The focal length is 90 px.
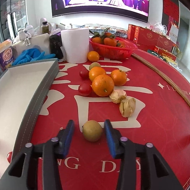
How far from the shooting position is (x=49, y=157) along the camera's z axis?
48 millimetres

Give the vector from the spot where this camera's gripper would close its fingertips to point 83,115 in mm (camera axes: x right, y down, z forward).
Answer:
(-9, -10, 9)

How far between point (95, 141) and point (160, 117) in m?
0.131

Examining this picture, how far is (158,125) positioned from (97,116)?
0.376ft

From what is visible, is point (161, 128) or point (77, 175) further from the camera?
point (161, 128)

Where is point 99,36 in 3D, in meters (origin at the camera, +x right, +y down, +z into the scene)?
(0.019, -0.199, 0.258)

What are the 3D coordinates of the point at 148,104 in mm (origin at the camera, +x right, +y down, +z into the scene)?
(106, 18, 156)

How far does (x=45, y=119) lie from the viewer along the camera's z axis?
0.416ft

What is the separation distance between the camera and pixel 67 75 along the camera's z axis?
20.6cm

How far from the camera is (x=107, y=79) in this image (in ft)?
0.477

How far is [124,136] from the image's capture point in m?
0.116

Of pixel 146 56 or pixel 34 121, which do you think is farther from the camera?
pixel 146 56

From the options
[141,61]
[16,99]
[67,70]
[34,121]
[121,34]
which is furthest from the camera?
[121,34]

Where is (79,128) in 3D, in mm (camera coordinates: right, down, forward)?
(-23, 49, 122)

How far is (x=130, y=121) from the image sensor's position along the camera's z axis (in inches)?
5.22

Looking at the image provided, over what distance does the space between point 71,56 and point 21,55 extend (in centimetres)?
18.4

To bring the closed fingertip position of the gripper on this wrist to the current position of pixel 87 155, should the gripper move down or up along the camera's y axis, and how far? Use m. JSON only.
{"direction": "down", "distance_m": 0.036}

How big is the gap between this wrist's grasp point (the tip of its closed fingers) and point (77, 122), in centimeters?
1.7

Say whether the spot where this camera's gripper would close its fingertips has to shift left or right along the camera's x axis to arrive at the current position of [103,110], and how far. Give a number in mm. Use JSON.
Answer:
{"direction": "right", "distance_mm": 24}

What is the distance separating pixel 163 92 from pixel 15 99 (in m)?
0.361

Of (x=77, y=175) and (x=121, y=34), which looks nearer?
(x=77, y=175)

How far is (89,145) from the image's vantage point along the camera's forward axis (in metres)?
0.106

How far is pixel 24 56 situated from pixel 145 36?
1513 millimetres

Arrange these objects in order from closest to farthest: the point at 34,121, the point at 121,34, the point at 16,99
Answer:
the point at 34,121 < the point at 16,99 < the point at 121,34

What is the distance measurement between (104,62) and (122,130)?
201 mm

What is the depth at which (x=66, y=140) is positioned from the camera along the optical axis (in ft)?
0.243

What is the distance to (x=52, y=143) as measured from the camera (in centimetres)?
6.4
